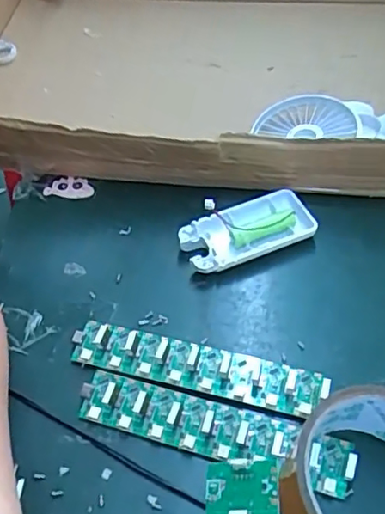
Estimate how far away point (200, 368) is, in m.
0.356
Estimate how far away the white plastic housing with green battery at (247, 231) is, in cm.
42.9
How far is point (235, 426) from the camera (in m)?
0.327
